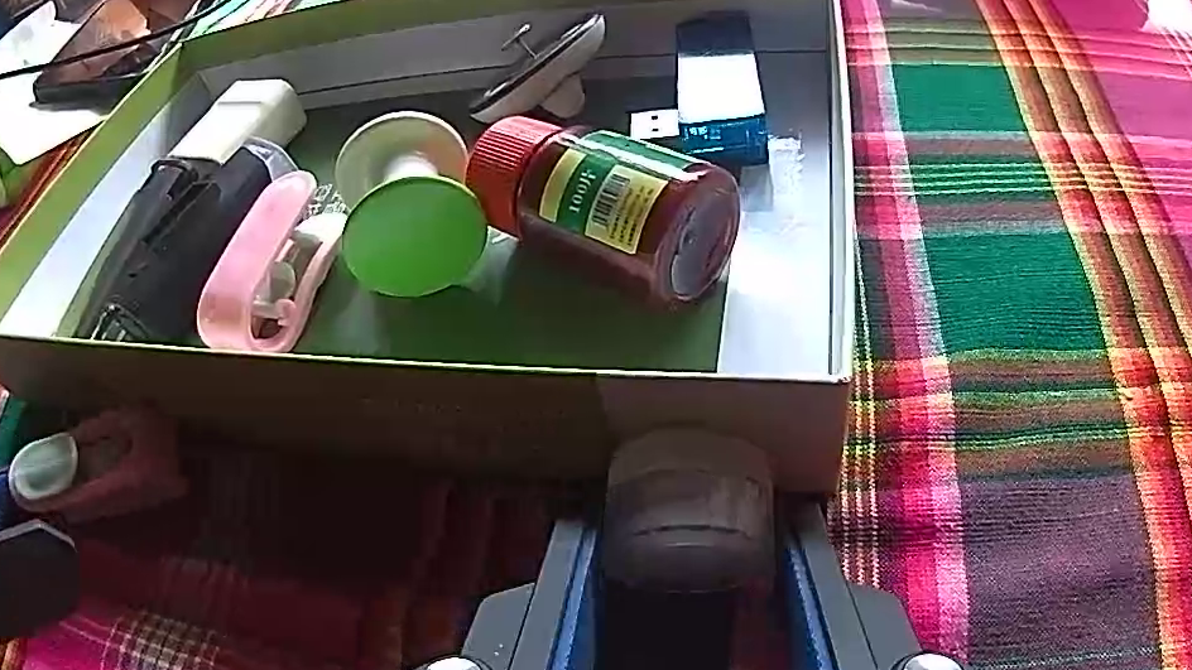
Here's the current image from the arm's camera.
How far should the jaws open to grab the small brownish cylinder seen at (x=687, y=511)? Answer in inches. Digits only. 1.0
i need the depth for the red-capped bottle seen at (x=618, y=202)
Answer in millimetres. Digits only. 146
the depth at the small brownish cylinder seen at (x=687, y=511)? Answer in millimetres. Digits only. 111
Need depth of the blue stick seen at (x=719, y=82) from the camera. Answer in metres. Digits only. 0.191
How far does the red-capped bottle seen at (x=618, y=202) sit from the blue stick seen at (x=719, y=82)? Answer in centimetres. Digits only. 6.4
